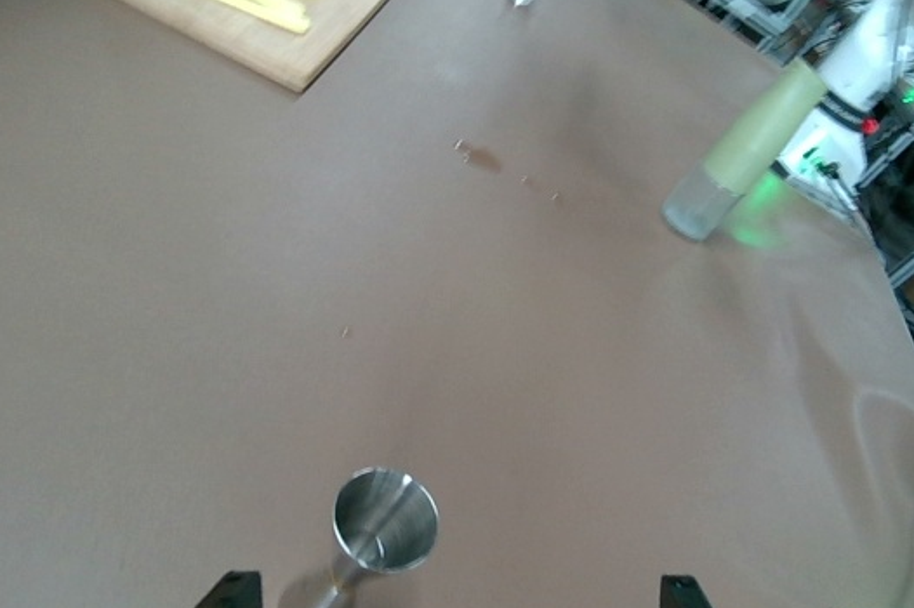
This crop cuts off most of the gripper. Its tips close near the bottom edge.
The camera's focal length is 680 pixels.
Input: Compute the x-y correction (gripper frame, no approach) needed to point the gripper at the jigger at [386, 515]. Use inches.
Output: You'd move 1.8 in left and 1.5 in down.
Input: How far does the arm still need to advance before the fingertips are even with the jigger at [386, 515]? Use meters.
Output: Roughly 0.150 m.
